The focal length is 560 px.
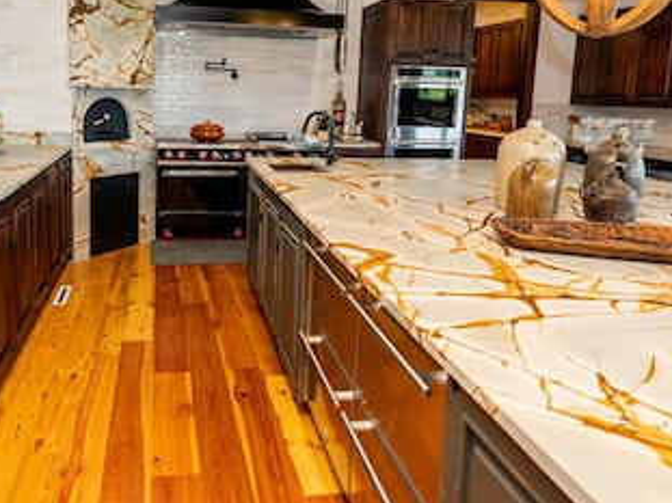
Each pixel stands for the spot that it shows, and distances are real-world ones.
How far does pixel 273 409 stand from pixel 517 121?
15.5 ft

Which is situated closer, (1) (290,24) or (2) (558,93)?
(1) (290,24)

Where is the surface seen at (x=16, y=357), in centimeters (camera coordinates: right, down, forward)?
(-150, 49, 254)

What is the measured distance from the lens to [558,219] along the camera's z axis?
1971 mm

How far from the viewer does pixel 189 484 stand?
2.00 metres

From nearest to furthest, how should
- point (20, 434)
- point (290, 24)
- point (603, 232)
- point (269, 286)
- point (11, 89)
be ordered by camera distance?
point (603, 232) < point (20, 434) < point (269, 286) < point (11, 89) < point (290, 24)

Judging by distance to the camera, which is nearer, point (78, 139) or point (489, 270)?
point (489, 270)

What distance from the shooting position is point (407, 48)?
4.81 m

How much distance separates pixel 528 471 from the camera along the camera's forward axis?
890mm

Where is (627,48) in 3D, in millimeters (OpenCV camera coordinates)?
(2533, -1832, 5186)

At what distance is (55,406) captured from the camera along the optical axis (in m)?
2.31

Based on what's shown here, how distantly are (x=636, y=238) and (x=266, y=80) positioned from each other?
157 inches

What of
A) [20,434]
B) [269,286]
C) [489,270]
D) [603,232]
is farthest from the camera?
[269,286]

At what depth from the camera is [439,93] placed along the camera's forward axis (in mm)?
5017

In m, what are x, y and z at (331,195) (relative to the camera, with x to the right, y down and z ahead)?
(-0.03, -0.24, 2.33)

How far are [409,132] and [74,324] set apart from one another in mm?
3259

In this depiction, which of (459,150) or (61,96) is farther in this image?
(459,150)

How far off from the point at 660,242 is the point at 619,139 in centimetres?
37

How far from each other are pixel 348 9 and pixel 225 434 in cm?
417

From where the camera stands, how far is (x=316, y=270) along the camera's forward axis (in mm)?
2000

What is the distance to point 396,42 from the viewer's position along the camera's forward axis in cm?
477

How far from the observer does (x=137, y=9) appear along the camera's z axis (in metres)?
3.91

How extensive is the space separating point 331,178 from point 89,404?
148cm
